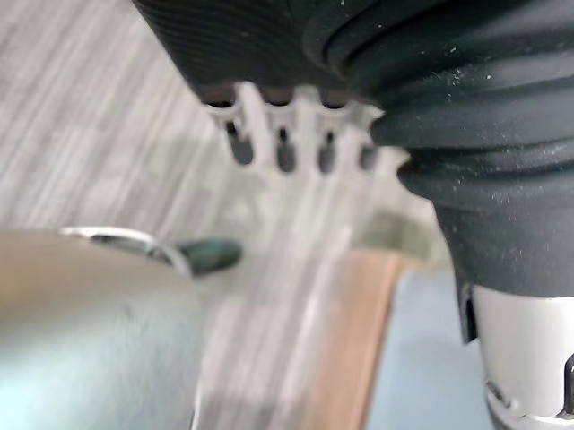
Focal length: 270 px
how far apart the surface at (4, 84) and the smooth silver segment @ (529, 359)
Answer in cm. That's roughly 75.3 centimeters.
Determine whether the surface at (352, 413) is positioned farther from the camera than the smooth silver segment @ (529, 359). Write 1 for yes and 0 for no. 1
Please estimate how far the surface at (249, 362) lies from the surface at (352, 413). Answer in cm. Around 22.1 centimeters, point to point.
